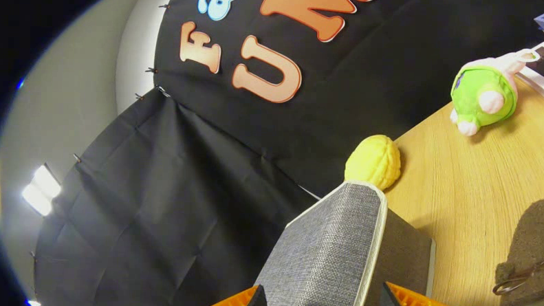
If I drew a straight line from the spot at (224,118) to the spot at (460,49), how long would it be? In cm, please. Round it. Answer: 110
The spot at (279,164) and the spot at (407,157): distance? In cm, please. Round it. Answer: 79
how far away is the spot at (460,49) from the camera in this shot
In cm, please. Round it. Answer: 40
